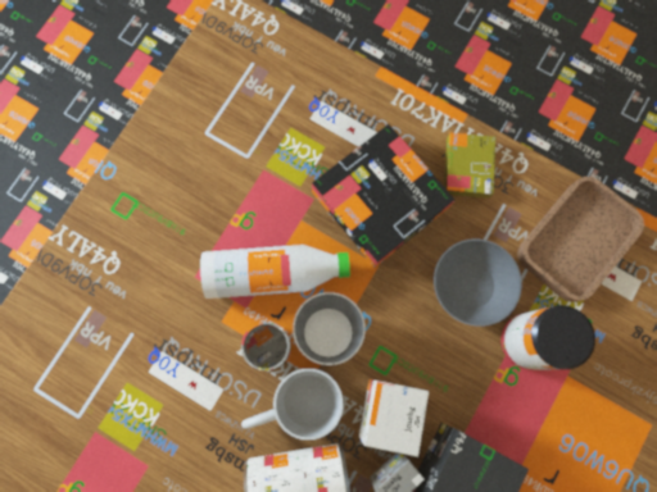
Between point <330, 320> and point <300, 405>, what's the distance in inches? 4.2 inches
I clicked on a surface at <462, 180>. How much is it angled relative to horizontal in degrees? 0 degrees
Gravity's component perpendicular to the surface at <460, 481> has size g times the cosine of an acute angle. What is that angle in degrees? 0 degrees
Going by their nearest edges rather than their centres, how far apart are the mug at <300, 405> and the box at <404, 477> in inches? 2.9 inches
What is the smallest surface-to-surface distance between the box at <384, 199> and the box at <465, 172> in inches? 0.3 inches
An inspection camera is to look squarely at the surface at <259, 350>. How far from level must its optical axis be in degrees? 90 degrees
